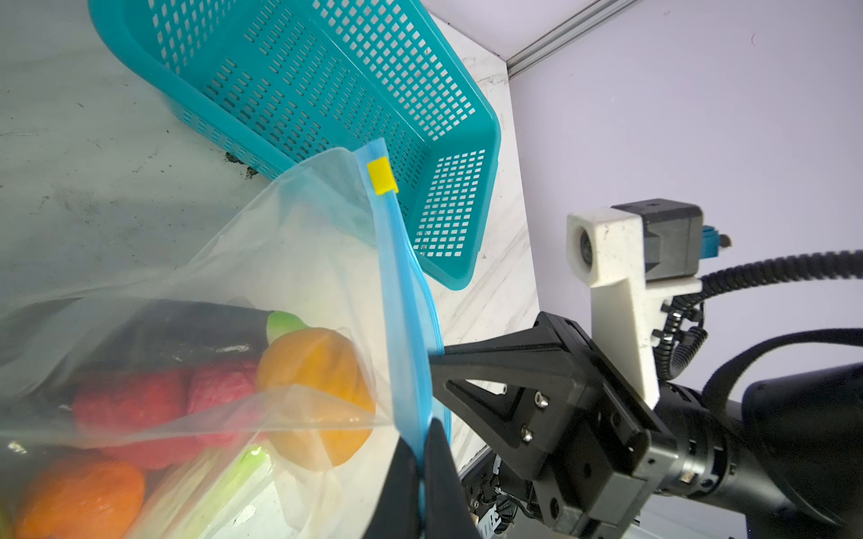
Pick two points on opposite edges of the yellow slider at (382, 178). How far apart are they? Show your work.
Physical span ≈ 1.5 cm
Endpoints: (376, 160), (387, 192)
Span in pixels = √((387 - 376)² + (192 - 160)²) = 34 px
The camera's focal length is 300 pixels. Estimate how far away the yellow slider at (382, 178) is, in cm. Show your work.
Depth = focal length · physical span / span in pixels = 300 · 1.5 / 34 = 13.2 cm
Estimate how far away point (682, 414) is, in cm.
15.8
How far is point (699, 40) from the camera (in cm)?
52.1
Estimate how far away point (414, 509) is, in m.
0.06
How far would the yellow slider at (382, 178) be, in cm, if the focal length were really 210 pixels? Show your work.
Depth = focal length · physical span / span in pixels = 210 · 1.5 / 34 = 9.3 cm
